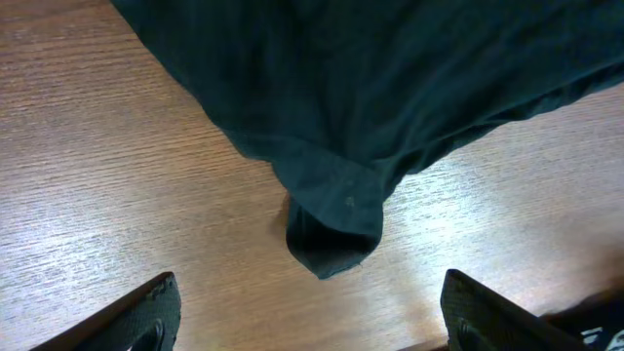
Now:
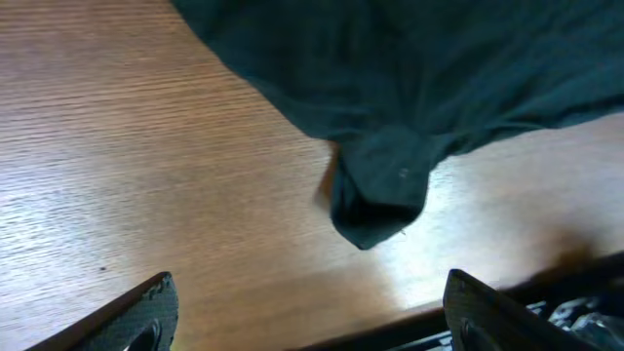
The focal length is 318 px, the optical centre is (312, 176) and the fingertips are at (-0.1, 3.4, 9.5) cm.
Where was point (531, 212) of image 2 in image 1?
[576, 231]
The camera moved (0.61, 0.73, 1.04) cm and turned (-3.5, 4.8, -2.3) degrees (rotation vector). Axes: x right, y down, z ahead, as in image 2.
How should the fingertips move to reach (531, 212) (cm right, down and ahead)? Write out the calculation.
In image 1: (576, 231)
Lens distortion: small
Corrected for the turn = (576, 231) rotated by (3.5, -4.8, 2.3) degrees = (530, 218)
Shift in y = 218 - 212 = 6 px, too small to triangulate
Depth ≈ 26.9 cm
Right of the camera ≈ 18.8 cm
Down from the camera ≈ 3.1 cm
From the fingertips = (right, down, depth) - fingertips = (18.8, 3.1, 26.9) - (-0.1, 3.4, 9.5) = (18.9, -0.3, 17.4) cm
Between the fingers? no
